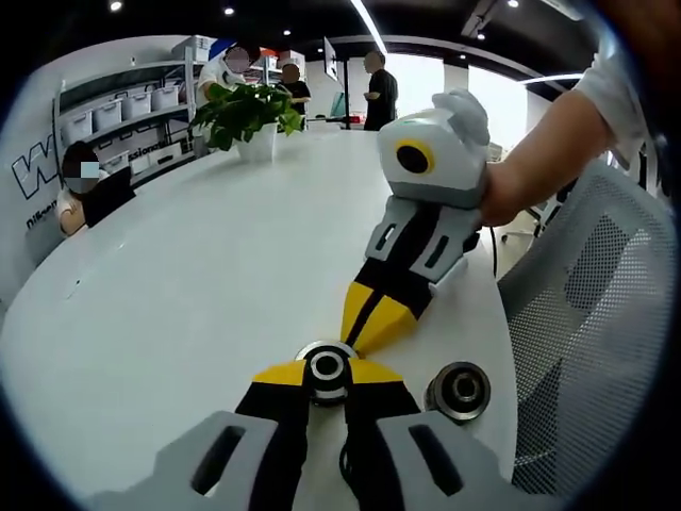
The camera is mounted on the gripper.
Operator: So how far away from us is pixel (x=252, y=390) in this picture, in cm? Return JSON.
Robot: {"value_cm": 7.4}
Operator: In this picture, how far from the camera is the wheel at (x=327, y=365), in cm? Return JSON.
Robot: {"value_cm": 12.8}
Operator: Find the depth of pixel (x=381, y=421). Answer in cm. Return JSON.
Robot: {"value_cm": 5.5}
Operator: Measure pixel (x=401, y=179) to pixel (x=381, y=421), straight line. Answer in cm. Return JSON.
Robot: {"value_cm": 14.3}
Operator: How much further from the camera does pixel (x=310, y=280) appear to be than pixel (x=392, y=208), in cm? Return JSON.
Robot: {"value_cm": 3.4}
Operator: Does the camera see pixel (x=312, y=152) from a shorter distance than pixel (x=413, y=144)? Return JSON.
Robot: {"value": false}
